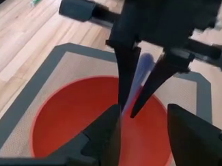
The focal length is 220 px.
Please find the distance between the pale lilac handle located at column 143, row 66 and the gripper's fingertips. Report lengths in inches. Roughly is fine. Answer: 6 in
